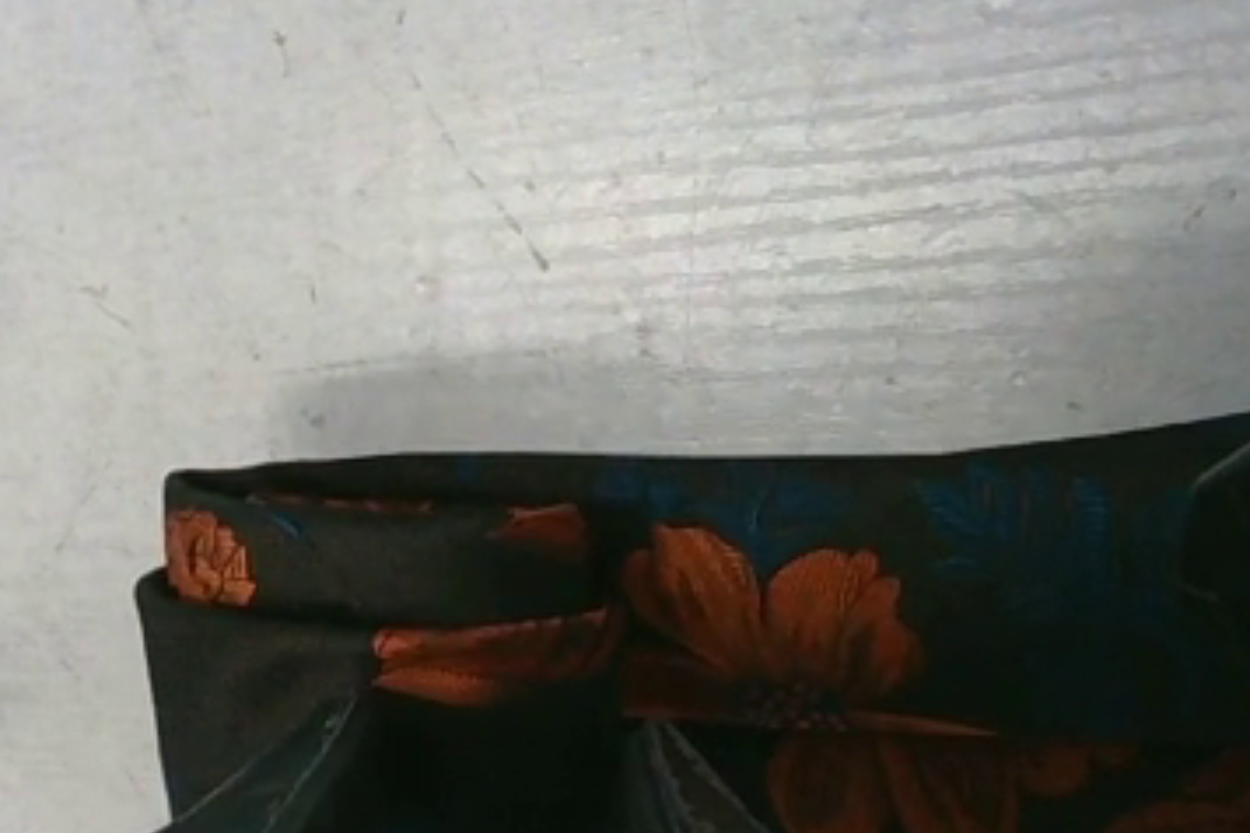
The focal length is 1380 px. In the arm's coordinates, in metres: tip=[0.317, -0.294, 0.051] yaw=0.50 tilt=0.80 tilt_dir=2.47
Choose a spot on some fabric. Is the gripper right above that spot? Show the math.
Fabric: at (943, 663)
Spot straight below the gripper: (496, 741)
Gap right in the image ≈ 0.043 m
Gap up in the image ≈ 0.008 m
Image right, in the arm's axes = (cos(yaw), sin(yaw)) = (cos(0.50), sin(0.50)) = (0.878, 0.479)
Image up, in the arm's axes = (-sin(yaw), cos(yaw)) = (-0.479, 0.878)
Move = gap right × image right + gap up × image up = 0.043 × (0.878, 0.479) + 0.008 × (-0.479, 0.878) = (0.034, 0.028) m
Goal = tip + move = (0.317, -0.294) + (0.034, 0.028) = (0.351, -0.266) m
Length of the move = √(0.034² + 0.028²) = 0.044 m
Lined up (within 0.02 m)? 0.044 ≥ 0.02, so no
